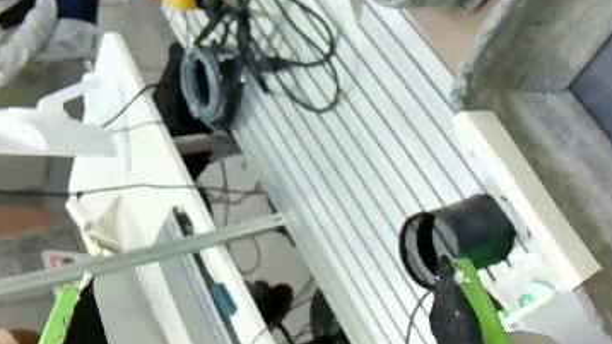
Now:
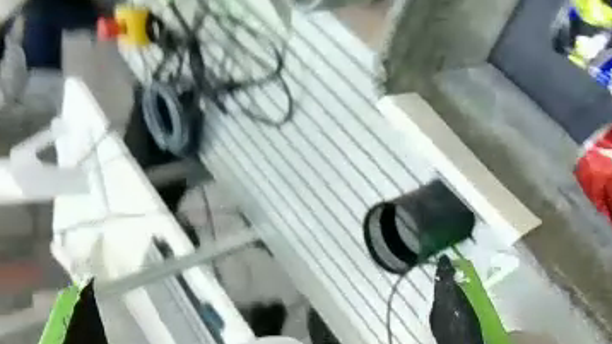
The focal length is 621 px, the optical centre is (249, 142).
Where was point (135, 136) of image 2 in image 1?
[166, 97]
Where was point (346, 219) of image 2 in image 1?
[377, 220]
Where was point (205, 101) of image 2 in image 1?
[247, 76]
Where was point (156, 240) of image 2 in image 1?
[176, 212]
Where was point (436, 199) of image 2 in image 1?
[478, 217]
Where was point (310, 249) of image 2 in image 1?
[335, 243]
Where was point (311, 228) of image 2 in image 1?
[340, 223]
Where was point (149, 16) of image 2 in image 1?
out of view
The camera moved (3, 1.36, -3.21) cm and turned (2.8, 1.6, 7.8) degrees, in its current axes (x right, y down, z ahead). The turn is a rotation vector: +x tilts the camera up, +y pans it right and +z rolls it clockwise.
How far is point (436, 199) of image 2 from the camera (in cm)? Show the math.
In image 1: (478, 217)
Lens distortion: too large to triangulate
Depth by eye ~ 64.8 cm
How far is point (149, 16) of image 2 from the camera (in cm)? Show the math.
In image 1: out of view, so can't triangulate
Depth by eye ~ 110.8 cm
